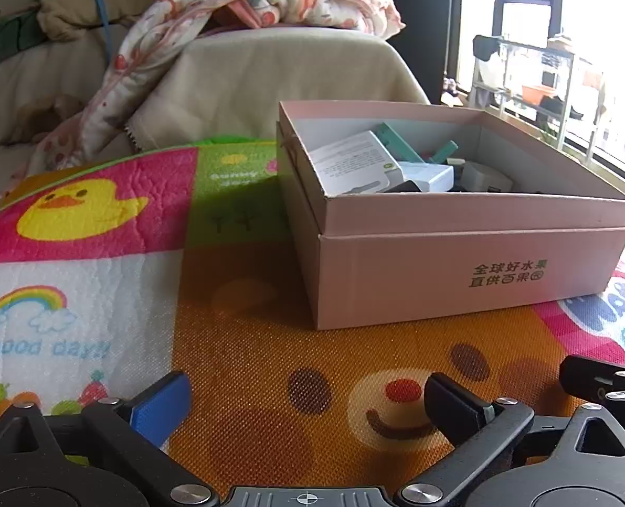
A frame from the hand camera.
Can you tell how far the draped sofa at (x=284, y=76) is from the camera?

roughly 16.7 in

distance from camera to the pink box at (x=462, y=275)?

roughly 7.0 in

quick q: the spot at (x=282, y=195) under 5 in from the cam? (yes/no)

no

